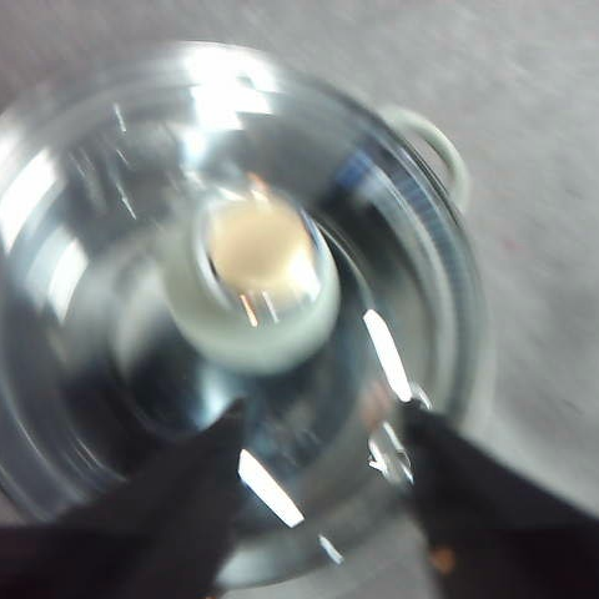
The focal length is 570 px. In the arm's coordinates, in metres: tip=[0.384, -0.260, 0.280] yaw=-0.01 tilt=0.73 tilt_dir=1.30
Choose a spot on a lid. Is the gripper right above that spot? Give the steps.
Lid: at (186, 231)
Going straight down, the gripper lands at: (238, 480)
Offset right in the image: about -0.037 m
Offset up in the image: about 0.086 m
Image right, in the arm's axes = (cos(yaw), sin(yaw)) = (cos(-0.01), sin(-0.01)) = (1.000, -0.010)
Image up, in the arm's axes = (-sin(yaw), cos(yaw)) = (0.010, 1.000)
Move = offset right * image right + offset up * image up = -0.037 * (1.000, -0.010) + 0.086 * (0.010, 1.000) = (-0.036, 0.086) m
New position = tip + move = (0.384, -0.260) + (-0.036, 0.086) = (0.348, -0.174) m
Distance to move = sqrt((-0.036)^2 + 0.086^2) = 0.093 m
Lined up (within 0.02 m)? 0.093 >= 0.02, so no
